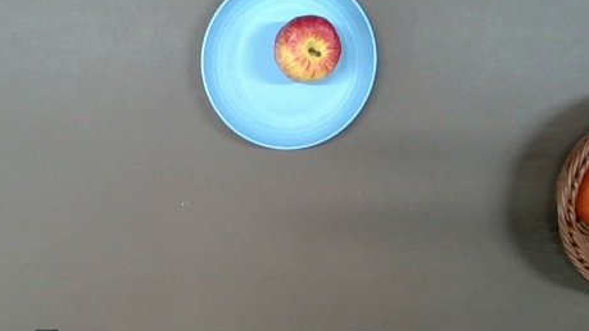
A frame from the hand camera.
What's the z-distance of the blue plate at <276, 112> from the camera (centimeters)? Number only.
Answer: 59
What's the actual width across the apple at <307, 42> (centimeters)? Number only.
Answer: 7
How far is the apple at <307, 42> from me, looking through this camera (centimeters)? Number only.
Answer: 52
